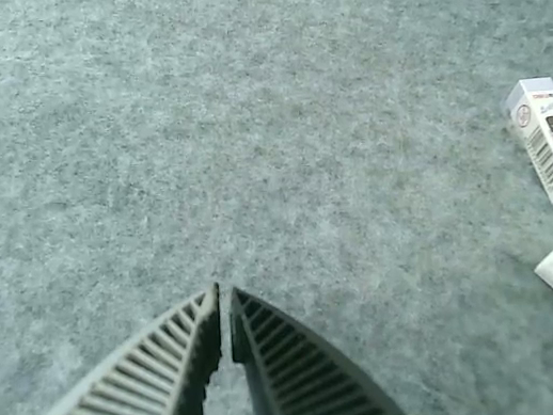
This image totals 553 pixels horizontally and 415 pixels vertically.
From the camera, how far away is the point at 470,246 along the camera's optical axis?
19.4 cm

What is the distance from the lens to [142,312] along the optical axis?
0.181 metres

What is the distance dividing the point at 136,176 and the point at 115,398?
5.46 inches

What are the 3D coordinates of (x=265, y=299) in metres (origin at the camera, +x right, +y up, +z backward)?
(-0.004, -0.035, -0.183)

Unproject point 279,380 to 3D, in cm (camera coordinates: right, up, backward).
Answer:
(0.1, -3.4, -9.3)

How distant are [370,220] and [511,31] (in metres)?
0.151

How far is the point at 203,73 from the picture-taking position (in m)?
0.246

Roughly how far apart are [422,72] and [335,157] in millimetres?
73

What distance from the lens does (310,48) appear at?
0.257 metres

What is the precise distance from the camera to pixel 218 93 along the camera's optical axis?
23.9cm

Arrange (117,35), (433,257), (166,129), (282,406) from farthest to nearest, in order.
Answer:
(117,35)
(166,129)
(433,257)
(282,406)

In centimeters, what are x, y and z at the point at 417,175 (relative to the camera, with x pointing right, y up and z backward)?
(6.2, 1.4, -21.4)

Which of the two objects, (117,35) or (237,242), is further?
(117,35)

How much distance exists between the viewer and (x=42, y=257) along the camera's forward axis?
0.193 metres

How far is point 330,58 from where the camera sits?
0.832 feet

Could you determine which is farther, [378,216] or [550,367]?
[378,216]

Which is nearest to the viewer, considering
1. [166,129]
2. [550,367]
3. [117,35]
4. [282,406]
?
[282,406]

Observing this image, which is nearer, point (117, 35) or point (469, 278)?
point (469, 278)

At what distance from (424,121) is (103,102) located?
6.07 inches

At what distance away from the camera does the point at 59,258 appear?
0.193 m

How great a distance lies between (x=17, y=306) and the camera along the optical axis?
182 millimetres

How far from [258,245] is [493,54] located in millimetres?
166

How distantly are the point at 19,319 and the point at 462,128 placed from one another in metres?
0.206
